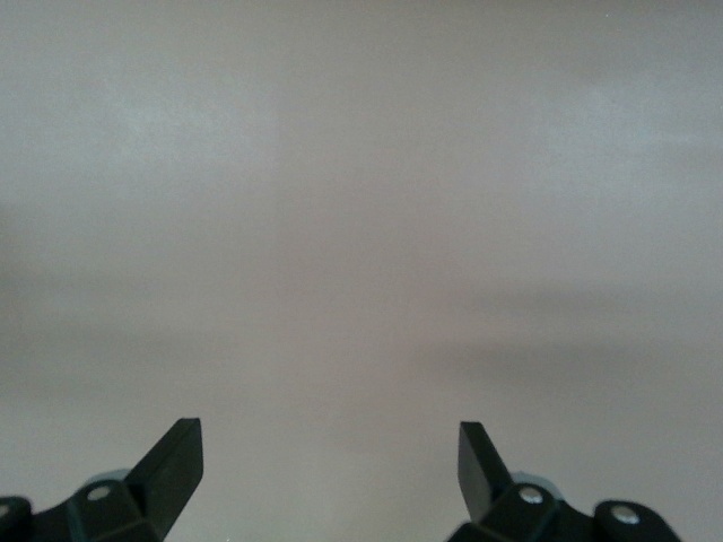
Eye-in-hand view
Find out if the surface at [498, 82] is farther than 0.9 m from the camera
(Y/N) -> N
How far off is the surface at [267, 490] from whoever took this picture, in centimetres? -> roughly 57.4 cm
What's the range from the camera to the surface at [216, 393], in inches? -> roughly 21.8 in
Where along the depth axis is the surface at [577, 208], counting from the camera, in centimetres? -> roughly 51.4 cm
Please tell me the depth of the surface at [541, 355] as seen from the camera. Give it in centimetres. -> roughly 54.1 cm
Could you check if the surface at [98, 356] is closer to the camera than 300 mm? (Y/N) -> N
